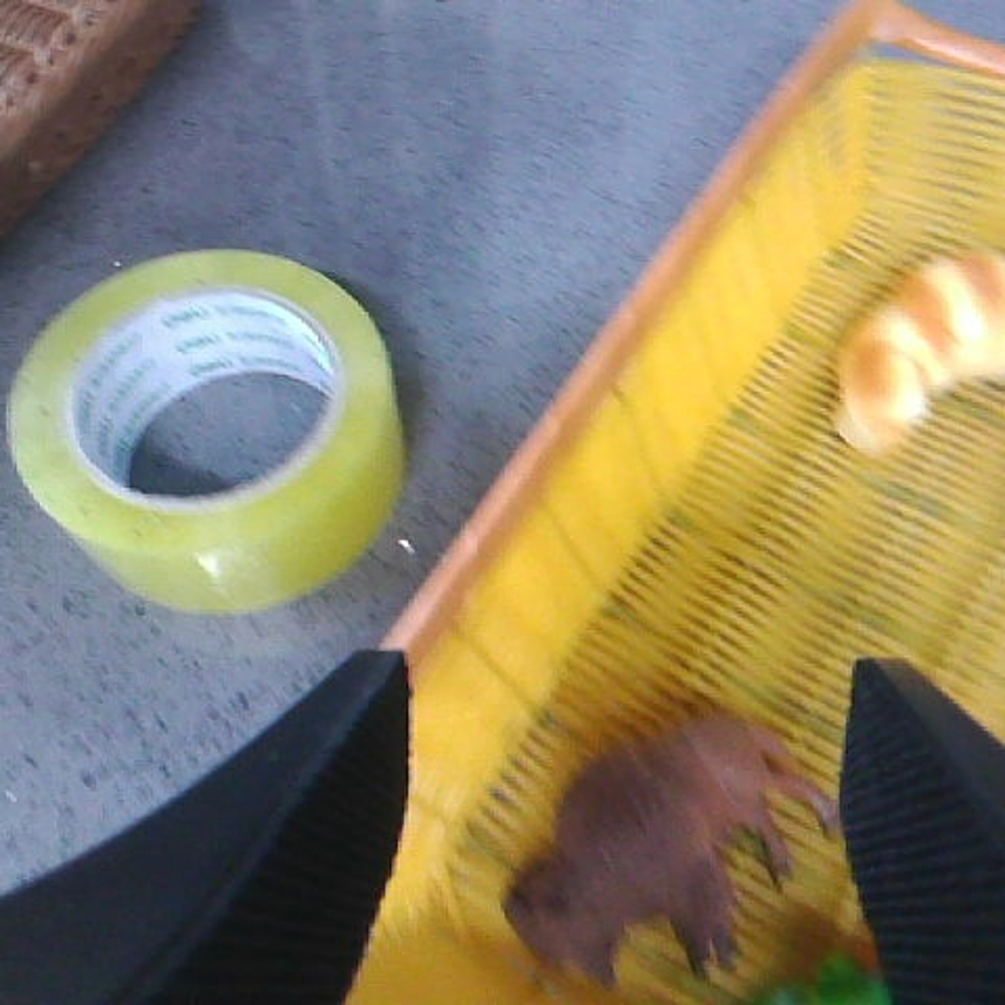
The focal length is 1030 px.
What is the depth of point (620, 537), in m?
0.34
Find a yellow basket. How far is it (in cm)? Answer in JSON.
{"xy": [685, 549], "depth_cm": 35.2}
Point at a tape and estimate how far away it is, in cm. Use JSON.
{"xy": [179, 323], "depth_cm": 35.0}
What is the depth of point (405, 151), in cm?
43.9
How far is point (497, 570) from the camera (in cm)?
27.8
